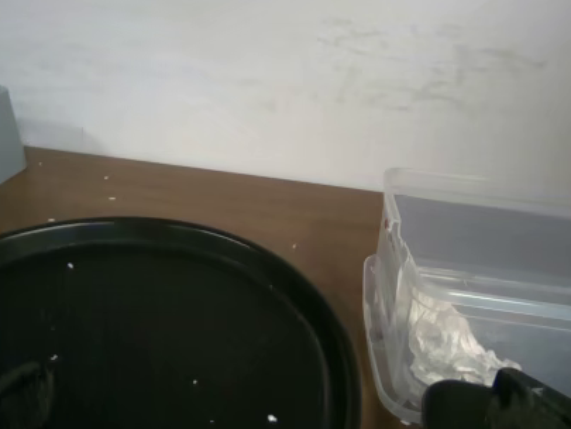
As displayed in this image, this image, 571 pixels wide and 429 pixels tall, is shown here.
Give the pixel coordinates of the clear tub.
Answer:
(554, 264)

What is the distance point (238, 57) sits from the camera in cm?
58.0

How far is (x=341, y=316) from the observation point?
1.277ft

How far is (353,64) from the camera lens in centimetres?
57.0

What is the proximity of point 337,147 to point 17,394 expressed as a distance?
0.57m

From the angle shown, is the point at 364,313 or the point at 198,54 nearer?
the point at 364,313

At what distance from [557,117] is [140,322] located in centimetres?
54.1

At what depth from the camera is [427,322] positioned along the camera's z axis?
28.8 cm

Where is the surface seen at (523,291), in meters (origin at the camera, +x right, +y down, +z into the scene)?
(0.230, 0.075, 0.449)

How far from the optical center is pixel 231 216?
530 mm

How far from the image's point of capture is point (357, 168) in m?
0.63

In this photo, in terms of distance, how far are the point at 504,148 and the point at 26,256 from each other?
1.859 feet

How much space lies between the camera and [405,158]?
2.027ft

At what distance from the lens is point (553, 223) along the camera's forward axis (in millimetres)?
433

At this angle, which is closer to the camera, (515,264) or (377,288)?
(377,288)

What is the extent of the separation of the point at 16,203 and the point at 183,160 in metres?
0.23

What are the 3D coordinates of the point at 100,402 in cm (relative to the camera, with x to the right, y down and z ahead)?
(-11.8, 12.0, 28.4)

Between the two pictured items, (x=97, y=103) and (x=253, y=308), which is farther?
(x=97, y=103)
